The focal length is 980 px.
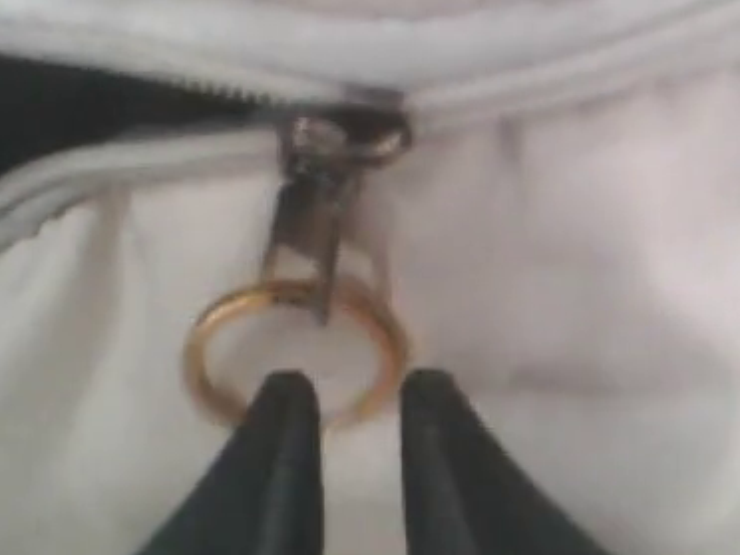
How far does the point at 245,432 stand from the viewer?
0.336 ft

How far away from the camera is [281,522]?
8.8 centimetres

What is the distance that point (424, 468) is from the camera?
0.097 meters

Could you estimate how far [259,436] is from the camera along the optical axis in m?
0.101

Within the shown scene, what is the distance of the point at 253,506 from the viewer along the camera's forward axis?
89 millimetres

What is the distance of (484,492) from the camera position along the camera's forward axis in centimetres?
9.0

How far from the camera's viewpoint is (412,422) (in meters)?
0.105

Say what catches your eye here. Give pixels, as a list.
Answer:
- brass ring (197, 359)
